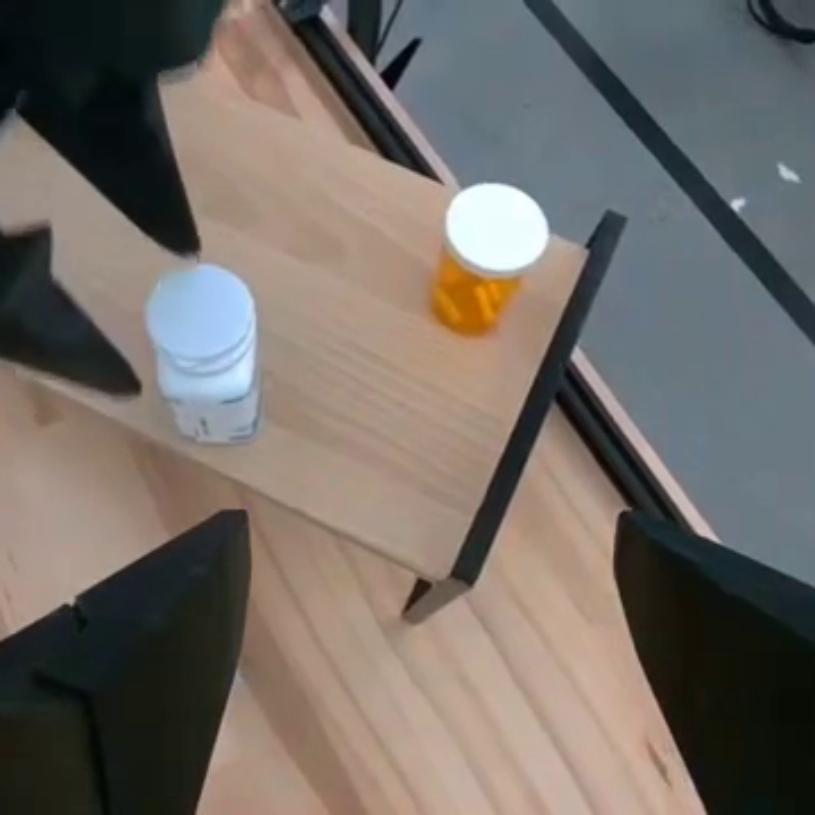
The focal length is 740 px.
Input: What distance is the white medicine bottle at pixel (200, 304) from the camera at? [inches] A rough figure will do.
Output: 11 inches
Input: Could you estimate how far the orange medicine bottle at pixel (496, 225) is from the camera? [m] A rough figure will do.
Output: 0.32 metres
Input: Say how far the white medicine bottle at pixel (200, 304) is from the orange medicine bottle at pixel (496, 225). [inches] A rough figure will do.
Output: 5 inches
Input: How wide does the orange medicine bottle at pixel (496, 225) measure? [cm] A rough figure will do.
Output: 4 centimetres
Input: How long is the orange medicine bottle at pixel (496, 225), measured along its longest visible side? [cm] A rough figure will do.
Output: 7 centimetres
